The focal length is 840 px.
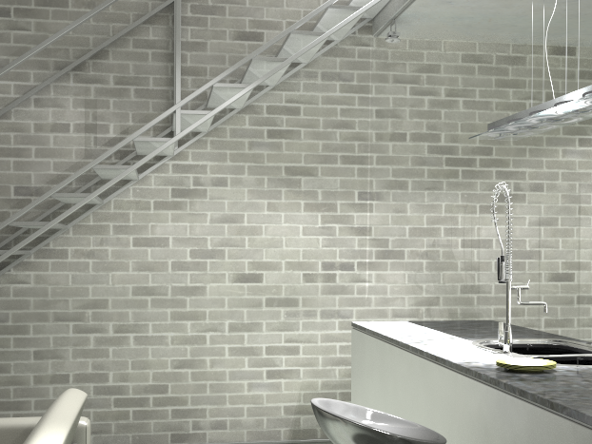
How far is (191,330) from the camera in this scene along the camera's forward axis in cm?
603

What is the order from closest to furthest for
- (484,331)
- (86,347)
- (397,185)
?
(484,331), (86,347), (397,185)

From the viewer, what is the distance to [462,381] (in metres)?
3.20

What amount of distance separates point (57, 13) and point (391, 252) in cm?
292

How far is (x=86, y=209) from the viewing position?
5.94 metres

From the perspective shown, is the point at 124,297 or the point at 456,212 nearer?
the point at 124,297

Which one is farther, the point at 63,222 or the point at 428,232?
the point at 428,232

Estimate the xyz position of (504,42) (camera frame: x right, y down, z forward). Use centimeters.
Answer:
(159, -137, 646)

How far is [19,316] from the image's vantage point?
5.85 meters

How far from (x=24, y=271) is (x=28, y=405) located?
93 centimetres

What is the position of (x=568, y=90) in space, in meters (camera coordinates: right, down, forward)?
(2.11, -1.02, 6.53)

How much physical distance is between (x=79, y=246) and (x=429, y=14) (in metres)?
2.88

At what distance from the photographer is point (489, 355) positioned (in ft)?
11.5

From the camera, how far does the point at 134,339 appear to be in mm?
5964

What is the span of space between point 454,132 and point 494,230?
81 centimetres

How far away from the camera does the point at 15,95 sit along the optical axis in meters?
5.89

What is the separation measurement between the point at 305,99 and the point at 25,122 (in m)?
1.98

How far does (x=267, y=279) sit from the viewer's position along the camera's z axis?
241 inches

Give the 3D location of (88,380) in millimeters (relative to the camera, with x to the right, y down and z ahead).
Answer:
(-1451, 1115, 5907)

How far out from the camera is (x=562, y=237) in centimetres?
649

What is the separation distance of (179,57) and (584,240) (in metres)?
3.44

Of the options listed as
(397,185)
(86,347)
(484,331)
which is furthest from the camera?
(397,185)
